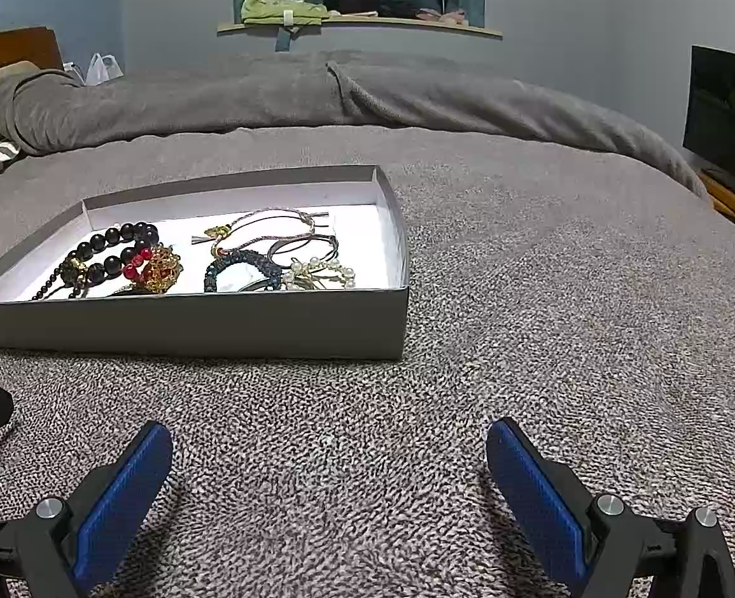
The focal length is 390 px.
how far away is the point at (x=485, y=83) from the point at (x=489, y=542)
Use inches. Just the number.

29.7

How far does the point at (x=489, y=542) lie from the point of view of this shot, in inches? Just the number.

3.9

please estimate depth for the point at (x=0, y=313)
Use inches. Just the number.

5.9

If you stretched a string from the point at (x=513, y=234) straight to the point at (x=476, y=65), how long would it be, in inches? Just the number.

48.2

